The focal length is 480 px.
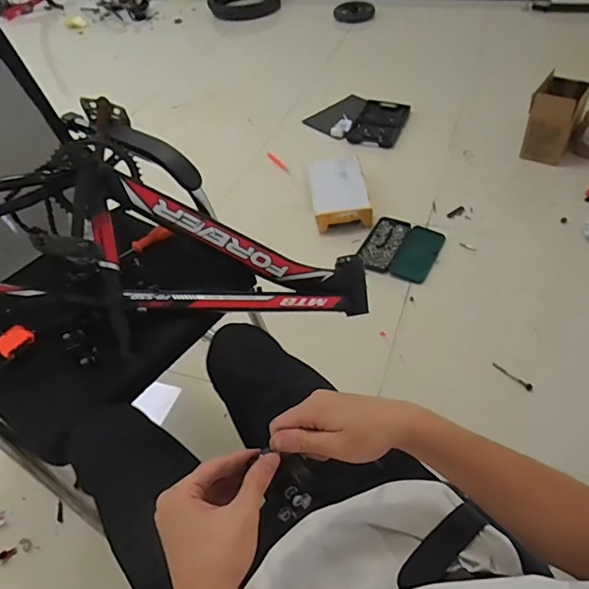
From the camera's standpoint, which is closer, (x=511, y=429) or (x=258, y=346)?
(x=258, y=346)

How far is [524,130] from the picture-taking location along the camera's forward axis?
5.707 ft

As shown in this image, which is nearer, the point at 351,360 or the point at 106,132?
the point at 106,132

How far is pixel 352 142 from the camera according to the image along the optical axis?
1.963 meters

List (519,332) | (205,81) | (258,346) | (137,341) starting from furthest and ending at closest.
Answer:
(205,81) → (519,332) → (137,341) → (258,346)

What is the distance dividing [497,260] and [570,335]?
0.329m

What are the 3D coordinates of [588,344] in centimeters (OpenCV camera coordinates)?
(79.5, 13.4, 122.9)

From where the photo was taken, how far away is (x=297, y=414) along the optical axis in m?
0.425

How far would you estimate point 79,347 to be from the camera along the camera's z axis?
31.99 inches

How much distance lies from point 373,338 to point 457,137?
1070 mm

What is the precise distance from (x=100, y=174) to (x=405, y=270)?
3.076 feet

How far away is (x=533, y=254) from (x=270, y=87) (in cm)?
157.5

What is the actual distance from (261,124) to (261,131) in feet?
0.192

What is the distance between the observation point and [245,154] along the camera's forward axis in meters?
2.072

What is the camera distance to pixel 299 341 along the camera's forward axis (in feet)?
4.352

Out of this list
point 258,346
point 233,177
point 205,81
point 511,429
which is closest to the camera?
point 258,346

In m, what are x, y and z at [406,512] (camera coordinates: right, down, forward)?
(0.114, 0.222, 0.467)

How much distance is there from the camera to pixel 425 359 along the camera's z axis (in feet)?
4.144

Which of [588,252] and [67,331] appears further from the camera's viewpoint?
[588,252]

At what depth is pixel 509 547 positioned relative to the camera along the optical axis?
446 millimetres

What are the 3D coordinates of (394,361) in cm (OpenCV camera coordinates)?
(27.8, 18.6, 129.0)

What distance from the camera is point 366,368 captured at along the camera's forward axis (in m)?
1.299

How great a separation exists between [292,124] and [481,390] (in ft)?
4.803
